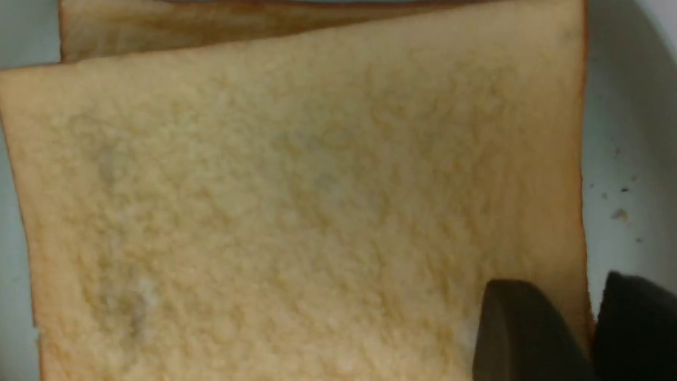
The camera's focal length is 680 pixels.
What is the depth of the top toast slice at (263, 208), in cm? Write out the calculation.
Physical span ≈ 11.0 cm
Edges: (20, 209), (581, 207)
Apparent span = √((581 − 20)² + (209 − 207)²) = 561 px
Depth = focal length × physical span / apparent span = 680 × 11.0 / 561 = 13.3 cm
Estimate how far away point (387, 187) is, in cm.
13.1
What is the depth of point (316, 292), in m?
0.135
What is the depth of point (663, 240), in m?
0.161
